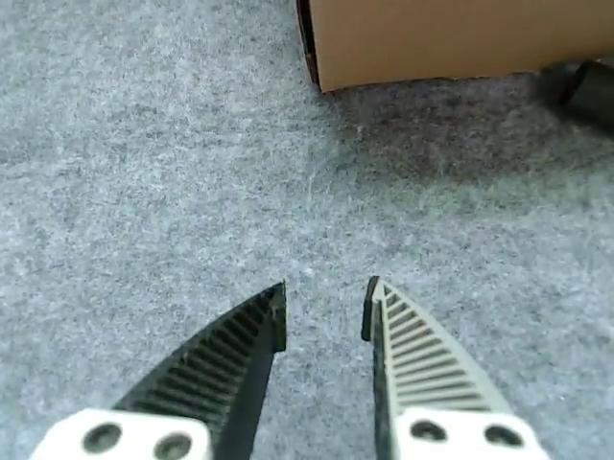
**From pixel 80,207, how far is the black sleeve at 587,83? Roughly is fine.**
17 cm.

**Can you tell how far the black sleeve at 587,83 is from the camera? Roughly is fine.**
14 cm.

**Find which of pixel 437,408 and pixel 80,207 lies farther from the camera.**
Pixel 80,207.

**Tell me the distance from the viewpoint to pixel 311,153. Roughly is fine.**
15 cm.

